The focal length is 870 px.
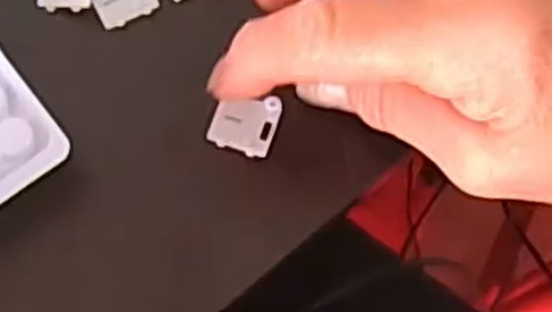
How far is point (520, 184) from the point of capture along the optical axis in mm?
230

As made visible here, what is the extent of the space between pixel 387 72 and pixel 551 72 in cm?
4.0

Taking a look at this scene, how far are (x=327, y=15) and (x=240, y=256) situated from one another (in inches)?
3.43

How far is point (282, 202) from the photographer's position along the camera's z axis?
0.911ft

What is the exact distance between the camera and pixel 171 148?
281 millimetres

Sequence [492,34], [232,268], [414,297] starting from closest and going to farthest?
1. [492,34]
2. [232,268]
3. [414,297]

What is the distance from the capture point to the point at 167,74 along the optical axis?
0.288 meters

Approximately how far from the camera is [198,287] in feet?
0.884

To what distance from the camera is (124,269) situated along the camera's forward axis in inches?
10.95

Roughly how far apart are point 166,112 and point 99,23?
41 millimetres

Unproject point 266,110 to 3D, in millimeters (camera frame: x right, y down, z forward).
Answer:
(-3, -15, 284)

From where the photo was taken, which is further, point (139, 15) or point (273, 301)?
point (273, 301)

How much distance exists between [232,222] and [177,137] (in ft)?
0.110

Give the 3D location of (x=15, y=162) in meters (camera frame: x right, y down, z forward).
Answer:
(-0.079, 0.002, 0.262)

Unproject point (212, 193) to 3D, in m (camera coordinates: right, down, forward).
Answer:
(-0.020, 0.012, 0.276)

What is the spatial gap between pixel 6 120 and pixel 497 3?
152mm

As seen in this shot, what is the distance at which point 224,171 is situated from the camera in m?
0.278

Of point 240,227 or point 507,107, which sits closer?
point 507,107

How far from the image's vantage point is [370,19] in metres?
0.219

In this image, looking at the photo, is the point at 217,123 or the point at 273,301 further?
the point at 273,301

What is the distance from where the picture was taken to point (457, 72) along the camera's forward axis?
0.214 metres

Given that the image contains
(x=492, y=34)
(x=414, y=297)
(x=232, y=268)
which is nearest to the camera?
(x=492, y=34)
